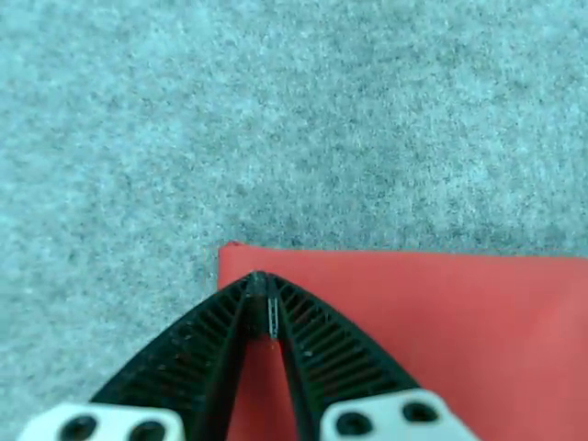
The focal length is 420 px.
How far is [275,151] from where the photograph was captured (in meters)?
0.148

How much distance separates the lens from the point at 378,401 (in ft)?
0.258

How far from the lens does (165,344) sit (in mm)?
97

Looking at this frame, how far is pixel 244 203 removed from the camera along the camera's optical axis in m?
0.143

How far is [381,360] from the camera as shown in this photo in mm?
93

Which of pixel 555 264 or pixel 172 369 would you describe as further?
pixel 555 264

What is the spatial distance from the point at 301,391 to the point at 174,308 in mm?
60

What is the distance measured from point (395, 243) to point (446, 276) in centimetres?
2.0

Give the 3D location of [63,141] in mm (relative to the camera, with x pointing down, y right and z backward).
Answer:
(-24, -71, -136)

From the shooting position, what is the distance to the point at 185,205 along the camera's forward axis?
139 mm

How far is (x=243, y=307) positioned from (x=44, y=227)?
0.069 m

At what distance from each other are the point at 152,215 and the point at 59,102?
0.048 meters

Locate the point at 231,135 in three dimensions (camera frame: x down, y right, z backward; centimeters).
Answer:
(-2.8, -1.8, -14.6)

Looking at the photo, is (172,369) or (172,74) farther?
(172,74)

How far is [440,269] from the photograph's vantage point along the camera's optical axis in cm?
14.5

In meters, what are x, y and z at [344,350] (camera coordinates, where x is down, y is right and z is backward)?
(0.031, 0.014, -0.097)

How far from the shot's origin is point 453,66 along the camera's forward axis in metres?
0.168

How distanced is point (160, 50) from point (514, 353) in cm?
16.1

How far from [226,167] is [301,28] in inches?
2.39

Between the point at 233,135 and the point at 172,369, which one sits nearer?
the point at 172,369

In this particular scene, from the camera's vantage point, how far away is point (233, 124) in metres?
0.147
